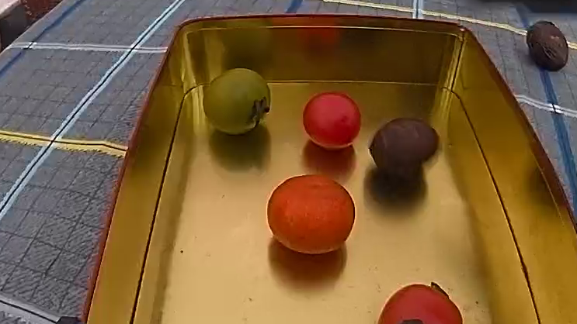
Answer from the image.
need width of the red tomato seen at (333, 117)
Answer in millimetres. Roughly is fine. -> Roughly 30 mm.
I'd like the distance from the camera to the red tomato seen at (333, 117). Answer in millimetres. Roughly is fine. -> It's roughly 235 mm from the lens.
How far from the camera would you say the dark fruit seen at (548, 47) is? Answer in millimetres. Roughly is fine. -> About 286 mm.
